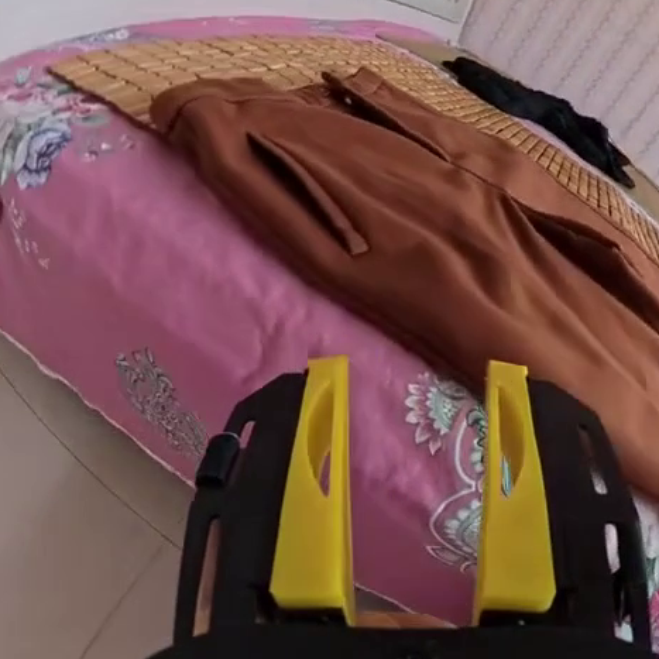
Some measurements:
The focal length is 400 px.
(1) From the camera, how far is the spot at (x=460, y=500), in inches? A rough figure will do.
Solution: Somewhere near 8 inches.
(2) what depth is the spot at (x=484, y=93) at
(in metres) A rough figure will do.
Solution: It's roughly 0.85 metres from the lens.
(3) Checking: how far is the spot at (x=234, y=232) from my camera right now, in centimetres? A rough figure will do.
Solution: Roughly 25 centimetres.
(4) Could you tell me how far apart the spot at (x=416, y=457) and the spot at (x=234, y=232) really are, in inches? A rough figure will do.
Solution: I'd say 7 inches.
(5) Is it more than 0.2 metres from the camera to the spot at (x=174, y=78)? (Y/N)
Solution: Y
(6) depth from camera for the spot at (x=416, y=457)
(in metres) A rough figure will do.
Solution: I'd say 0.20 metres.
